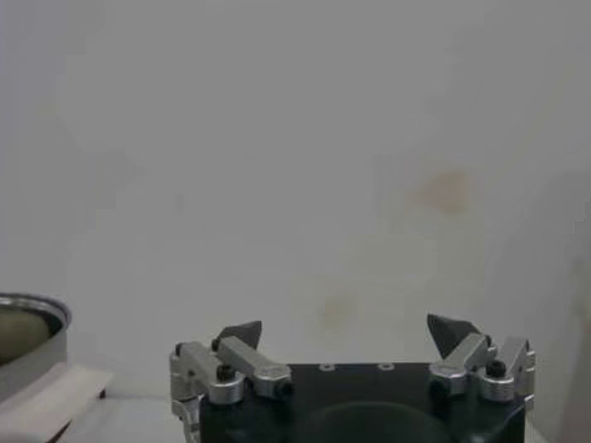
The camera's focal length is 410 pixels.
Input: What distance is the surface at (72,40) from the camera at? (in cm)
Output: 59.7 centimetres.
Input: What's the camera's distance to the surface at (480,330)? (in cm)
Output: 59.5 centimetres.
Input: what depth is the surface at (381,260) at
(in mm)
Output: 595 millimetres.
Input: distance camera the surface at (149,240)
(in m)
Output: 0.618 metres.
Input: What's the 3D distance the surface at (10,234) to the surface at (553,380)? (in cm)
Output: 85.1 centimetres.
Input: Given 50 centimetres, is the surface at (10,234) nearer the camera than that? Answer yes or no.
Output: No.
